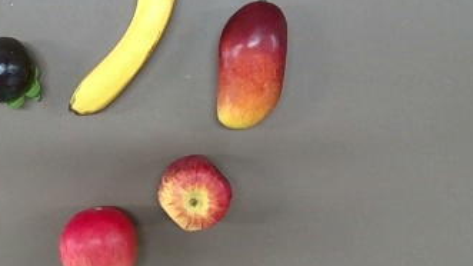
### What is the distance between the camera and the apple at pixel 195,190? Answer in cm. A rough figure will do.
roughly 50 centimetres

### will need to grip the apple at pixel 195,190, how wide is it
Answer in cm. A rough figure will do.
roughly 6 centimetres

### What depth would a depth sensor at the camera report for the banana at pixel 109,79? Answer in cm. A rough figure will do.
roughly 52 centimetres

